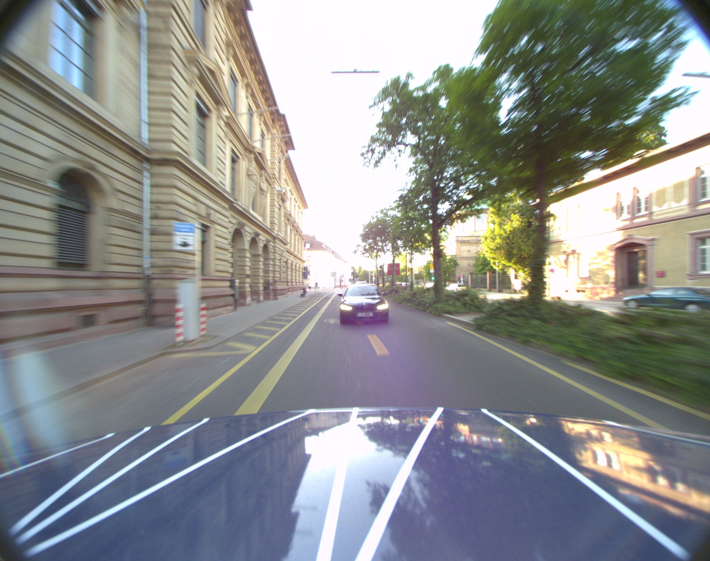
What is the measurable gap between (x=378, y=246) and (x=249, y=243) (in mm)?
16174

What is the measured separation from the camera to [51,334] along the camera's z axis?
5.43 m

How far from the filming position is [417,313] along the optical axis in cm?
1271

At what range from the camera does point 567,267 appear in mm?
24436

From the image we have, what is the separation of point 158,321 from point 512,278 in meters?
36.5

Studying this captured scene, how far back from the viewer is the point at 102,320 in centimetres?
671

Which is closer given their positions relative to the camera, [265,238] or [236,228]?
[236,228]

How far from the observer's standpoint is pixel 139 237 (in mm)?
8029

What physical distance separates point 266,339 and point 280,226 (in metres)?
19.3

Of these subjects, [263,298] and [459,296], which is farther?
[263,298]

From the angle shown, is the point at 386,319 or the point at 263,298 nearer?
the point at 386,319

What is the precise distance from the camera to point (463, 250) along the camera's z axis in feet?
161

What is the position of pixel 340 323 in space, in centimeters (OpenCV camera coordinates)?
(-60, 151, 926)

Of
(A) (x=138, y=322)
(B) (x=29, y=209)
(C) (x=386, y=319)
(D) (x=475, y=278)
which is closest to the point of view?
(B) (x=29, y=209)

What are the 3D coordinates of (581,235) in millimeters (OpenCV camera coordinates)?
(20609, -4332, 22867)

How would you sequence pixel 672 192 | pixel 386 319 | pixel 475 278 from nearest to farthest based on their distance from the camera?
pixel 386 319, pixel 672 192, pixel 475 278

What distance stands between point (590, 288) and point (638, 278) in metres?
3.09

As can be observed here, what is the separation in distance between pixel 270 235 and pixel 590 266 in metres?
28.0

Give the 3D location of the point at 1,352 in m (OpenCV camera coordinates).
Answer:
(-6.69, 1.31, 4.69)

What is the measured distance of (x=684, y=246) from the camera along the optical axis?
52.8ft

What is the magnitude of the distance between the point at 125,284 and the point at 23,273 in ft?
7.99

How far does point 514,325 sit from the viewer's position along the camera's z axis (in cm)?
660

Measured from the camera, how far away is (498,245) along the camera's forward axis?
2795 cm
